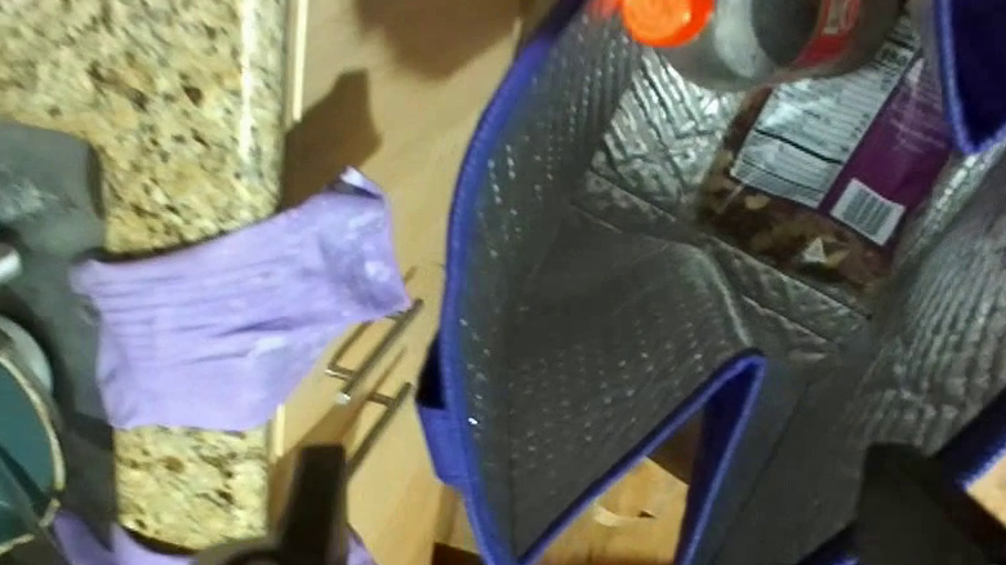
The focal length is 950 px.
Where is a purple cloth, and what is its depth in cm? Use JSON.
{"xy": [227, 308], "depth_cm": 50.9}
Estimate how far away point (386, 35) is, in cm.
66.6
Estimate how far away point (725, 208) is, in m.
0.576
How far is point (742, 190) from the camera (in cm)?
56.9
